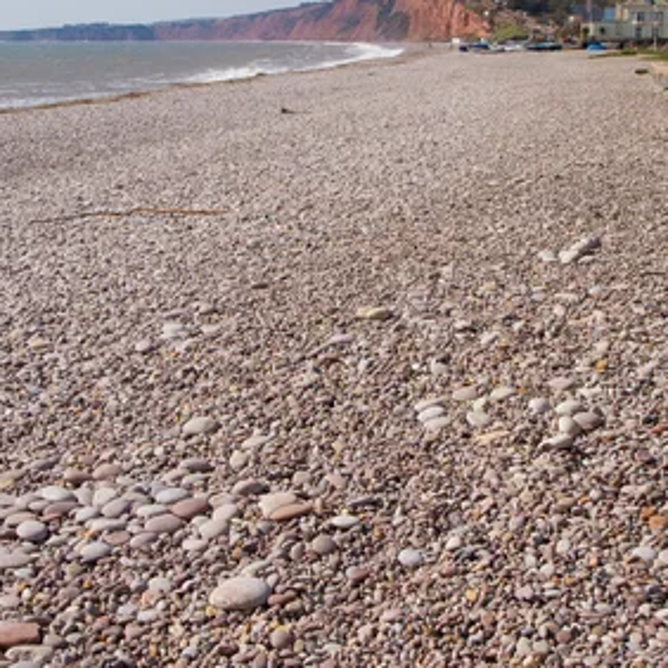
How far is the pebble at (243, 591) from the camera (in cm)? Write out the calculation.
Edge pixels: (210, 594), (270, 592)
Physical size ≈ 20.2 cm
Size in pixels = √((270 - 210)² + (594 - 592)²) = 60 px
Focal length ≈ 1110 px
Depth = focal length × physical size / size in pixels = 1110 × 20.2 / 60 = 373.7 cm
